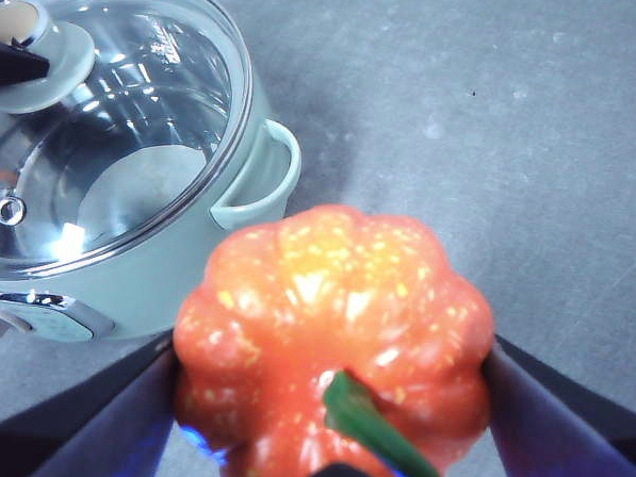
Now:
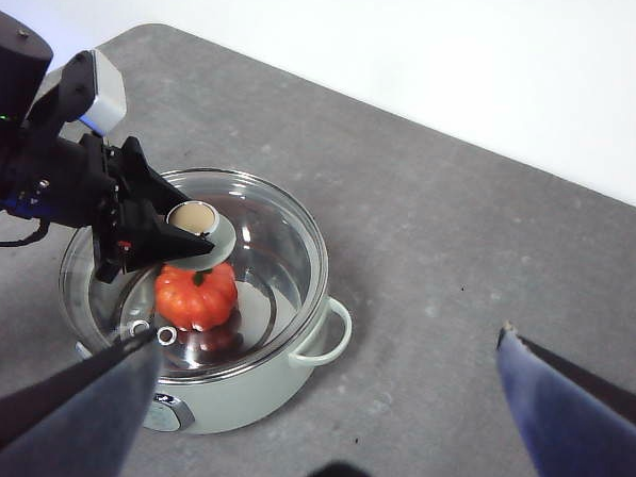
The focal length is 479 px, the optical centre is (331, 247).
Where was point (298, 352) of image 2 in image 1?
[226, 203]
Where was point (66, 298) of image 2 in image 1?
out of view
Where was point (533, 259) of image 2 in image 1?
[568, 34]
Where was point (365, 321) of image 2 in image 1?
[346, 161]
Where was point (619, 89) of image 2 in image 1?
out of view
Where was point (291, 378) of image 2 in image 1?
hidden
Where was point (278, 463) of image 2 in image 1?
hidden
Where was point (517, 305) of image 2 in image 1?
[552, 99]
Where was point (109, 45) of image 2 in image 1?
out of view
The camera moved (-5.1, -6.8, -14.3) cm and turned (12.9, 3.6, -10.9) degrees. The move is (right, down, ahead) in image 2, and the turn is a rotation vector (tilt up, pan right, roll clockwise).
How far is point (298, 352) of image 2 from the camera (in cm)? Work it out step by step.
Same point in image 1: (226, 203)
Lens distortion: small
Corrected for the turn = (226, 203) rotated by (-12.9, -3.6, 10.9) degrees = (194, 288)
Shift in x = 194 - 298 = -104 px
Pixels from centre = 194 - 331 = -137 px
Depth = (focal length * move right - pixels from centre * move ahead) / shift = (479 * (-5.1) - (-137) * (-14.3)) / (-104) = (-2442.9 - 1959.1) / (-104) = -4402 / (-104) = 42.3 cm
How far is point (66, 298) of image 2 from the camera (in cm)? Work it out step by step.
Same point in image 1: out of view, so can't triangulate
Estimated depth ≈ 42.5 cm
